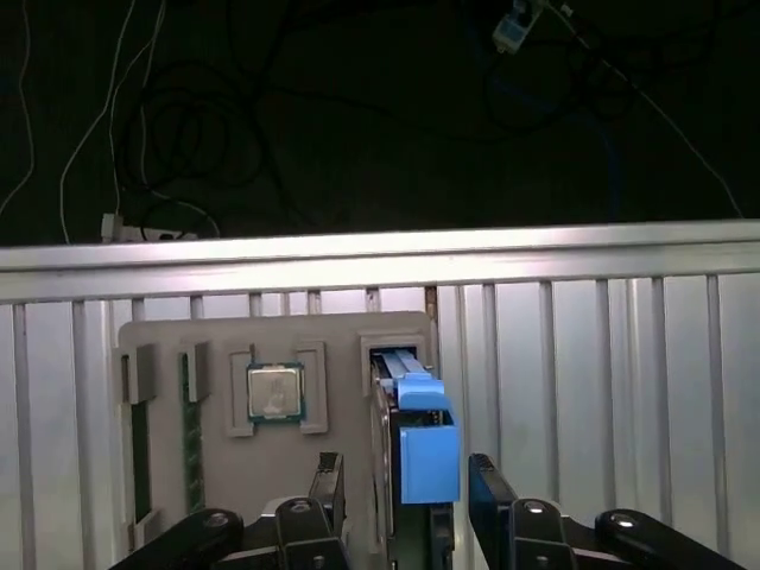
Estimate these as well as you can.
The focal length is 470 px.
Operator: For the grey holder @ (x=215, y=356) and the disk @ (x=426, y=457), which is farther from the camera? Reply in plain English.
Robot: Of the two, the grey holder @ (x=215, y=356) and the disk @ (x=426, y=457), the farther is the grey holder.
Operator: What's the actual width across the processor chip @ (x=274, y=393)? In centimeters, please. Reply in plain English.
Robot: The processor chip @ (x=274, y=393) has a width of 3.5cm.
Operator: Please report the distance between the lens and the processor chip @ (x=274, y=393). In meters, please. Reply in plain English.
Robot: Relative to the camera, the processor chip @ (x=274, y=393) sits at a depth of 0.298m.
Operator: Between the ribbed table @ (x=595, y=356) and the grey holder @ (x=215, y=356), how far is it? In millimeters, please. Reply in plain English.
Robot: The real-world distance between the grey holder @ (x=215, y=356) and the ribbed table @ (x=595, y=356) is approximately 258mm.
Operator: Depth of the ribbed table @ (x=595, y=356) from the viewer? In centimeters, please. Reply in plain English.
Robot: The estimated depth of the ribbed table @ (x=595, y=356) from the camera is 32.5cm.
